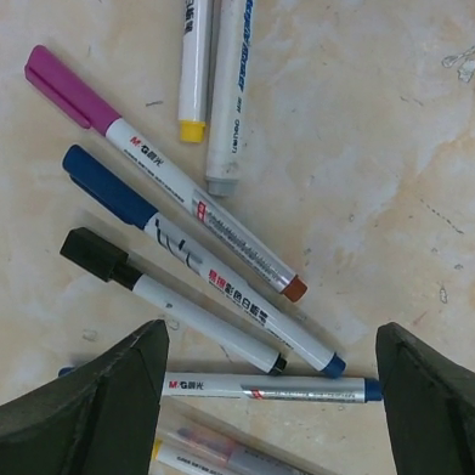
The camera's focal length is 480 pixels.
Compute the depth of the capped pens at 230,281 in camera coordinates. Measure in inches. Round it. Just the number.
8
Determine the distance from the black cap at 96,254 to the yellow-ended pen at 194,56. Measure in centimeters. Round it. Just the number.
9
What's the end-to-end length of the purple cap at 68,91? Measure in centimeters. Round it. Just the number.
4
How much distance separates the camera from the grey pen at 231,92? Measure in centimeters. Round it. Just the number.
17
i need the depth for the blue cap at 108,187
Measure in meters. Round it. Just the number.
0.19
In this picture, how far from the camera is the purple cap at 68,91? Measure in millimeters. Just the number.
181
